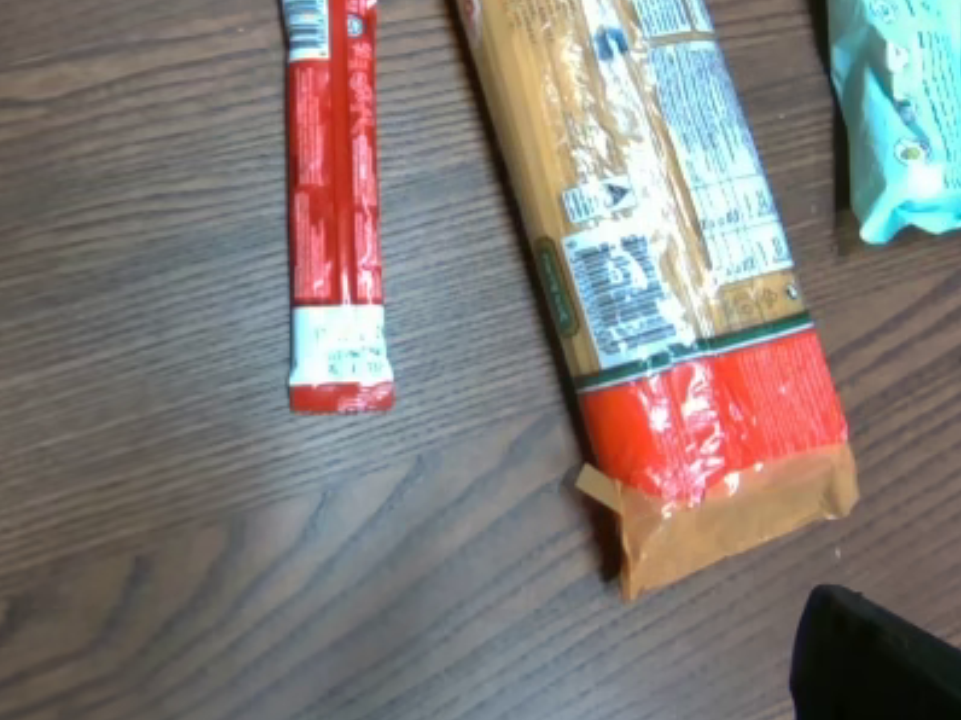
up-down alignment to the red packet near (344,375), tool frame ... 2 inches down.
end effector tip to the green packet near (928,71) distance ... 12 inches.
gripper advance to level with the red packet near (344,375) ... 6 inches.
